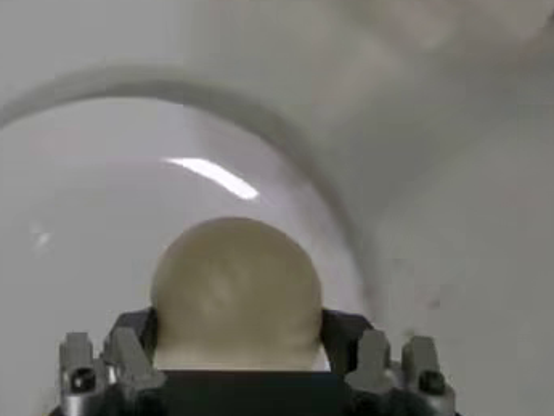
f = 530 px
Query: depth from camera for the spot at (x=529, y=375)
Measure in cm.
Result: 42.9 cm
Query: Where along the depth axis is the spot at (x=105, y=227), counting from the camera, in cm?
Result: 34.9 cm
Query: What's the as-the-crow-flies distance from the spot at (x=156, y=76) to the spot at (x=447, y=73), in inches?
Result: 8.2 in
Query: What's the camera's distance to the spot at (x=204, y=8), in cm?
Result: 35.3 cm
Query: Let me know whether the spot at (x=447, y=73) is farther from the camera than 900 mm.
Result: no
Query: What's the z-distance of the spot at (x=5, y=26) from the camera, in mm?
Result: 328 mm
